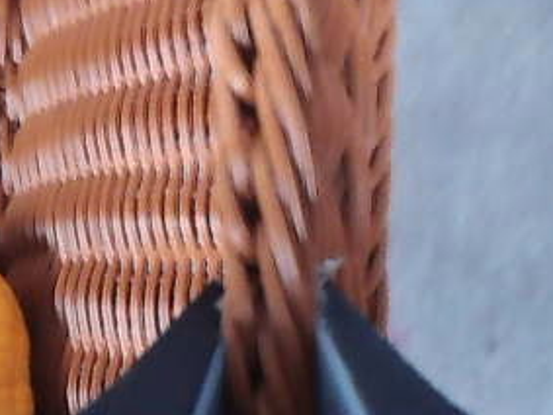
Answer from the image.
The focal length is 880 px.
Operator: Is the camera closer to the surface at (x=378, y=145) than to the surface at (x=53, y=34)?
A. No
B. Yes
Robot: B. Yes
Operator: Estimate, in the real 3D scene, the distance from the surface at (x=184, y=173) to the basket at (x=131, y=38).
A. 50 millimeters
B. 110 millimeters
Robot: A. 50 millimeters
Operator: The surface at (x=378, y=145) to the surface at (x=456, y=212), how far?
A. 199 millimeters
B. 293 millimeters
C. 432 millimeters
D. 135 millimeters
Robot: A. 199 millimeters
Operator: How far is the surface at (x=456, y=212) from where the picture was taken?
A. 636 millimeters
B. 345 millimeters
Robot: B. 345 millimeters
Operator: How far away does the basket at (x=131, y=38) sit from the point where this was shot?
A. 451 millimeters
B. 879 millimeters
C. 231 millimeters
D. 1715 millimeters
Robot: C. 231 millimeters
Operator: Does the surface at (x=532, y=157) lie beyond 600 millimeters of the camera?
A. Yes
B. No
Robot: B. No
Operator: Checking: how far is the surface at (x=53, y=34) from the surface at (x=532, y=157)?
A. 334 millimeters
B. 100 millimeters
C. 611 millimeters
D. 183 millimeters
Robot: D. 183 millimeters
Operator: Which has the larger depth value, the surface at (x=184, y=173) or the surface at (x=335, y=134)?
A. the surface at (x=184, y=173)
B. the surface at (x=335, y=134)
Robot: A. the surface at (x=184, y=173)
